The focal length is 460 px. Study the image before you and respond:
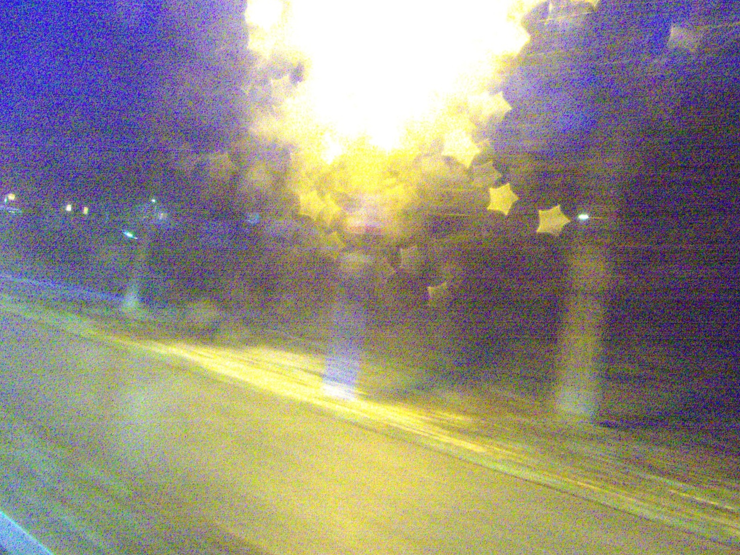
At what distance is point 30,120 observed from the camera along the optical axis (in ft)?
35.5

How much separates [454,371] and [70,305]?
1151 centimetres

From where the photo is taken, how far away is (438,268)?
1476 cm

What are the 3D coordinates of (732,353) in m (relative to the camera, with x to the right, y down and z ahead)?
(6.49, 1.32, 8.20)

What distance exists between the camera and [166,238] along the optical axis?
36752 mm

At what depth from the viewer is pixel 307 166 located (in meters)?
5.64

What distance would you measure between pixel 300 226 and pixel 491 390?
21.3 metres

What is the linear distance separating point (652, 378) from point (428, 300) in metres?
5.92

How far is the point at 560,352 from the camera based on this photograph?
943 cm

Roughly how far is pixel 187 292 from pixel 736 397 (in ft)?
96.7

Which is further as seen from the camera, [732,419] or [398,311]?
[398,311]

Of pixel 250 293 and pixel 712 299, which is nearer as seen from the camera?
pixel 712 299

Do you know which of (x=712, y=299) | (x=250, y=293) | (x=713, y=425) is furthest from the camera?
(x=250, y=293)

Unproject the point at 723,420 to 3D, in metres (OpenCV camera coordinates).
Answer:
(5.38, 2.10, 6.94)

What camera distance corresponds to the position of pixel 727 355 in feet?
26.9

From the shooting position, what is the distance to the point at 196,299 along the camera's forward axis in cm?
3031

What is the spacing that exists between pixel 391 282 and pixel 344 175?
949 cm

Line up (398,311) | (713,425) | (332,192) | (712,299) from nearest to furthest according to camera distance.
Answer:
(332,192)
(713,425)
(712,299)
(398,311)

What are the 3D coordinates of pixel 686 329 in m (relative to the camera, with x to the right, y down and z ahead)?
(6.22, 0.98, 9.01)

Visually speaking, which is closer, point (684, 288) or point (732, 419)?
point (732, 419)

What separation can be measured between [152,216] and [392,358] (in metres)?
8.20

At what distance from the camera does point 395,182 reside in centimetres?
595

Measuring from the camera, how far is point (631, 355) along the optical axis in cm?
886
